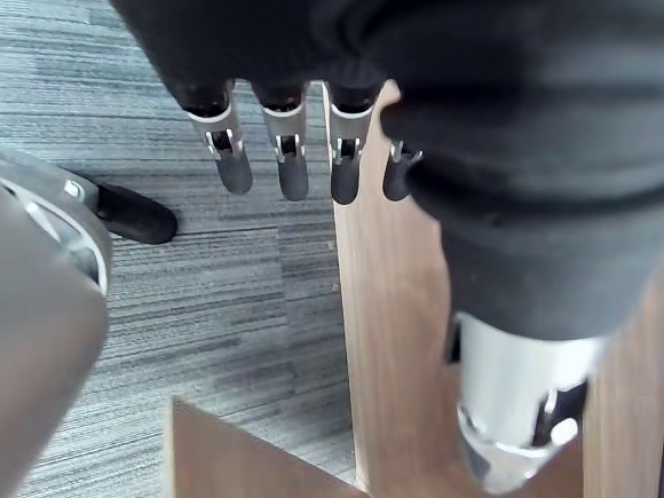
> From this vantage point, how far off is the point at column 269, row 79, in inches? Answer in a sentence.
The photo places the point at column 269, row 79 at a depth of 2.8 inches.
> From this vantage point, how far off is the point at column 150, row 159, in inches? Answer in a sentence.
The photo places the point at column 150, row 159 at a depth of 21.2 inches.
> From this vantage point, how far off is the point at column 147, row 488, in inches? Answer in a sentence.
The photo places the point at column 147, row 488 at a depth of 21.3 inches.
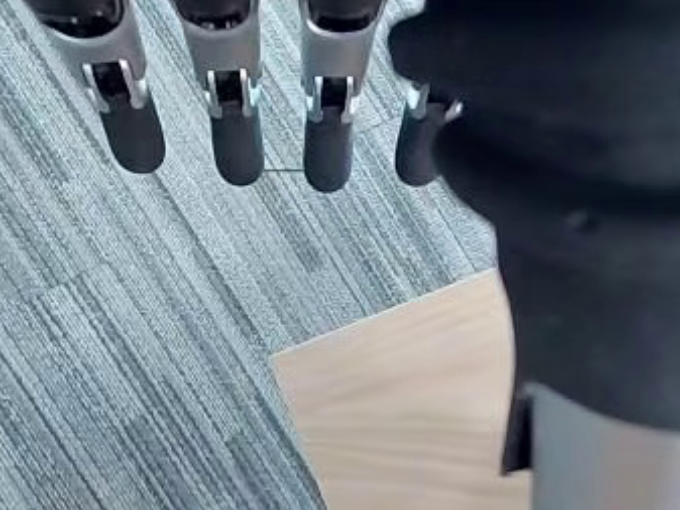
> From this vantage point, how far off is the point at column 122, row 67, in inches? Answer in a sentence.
The photo places the point at column 122, row 67 at a depth of 5.2 inches.
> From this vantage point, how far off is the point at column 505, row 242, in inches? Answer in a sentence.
The photo places the point at column 505, row 242 at a depth of 2.2 inches.
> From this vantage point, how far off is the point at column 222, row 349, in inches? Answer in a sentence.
The photo places the point at column 222, row 349 at a depth of 25.4 inches.
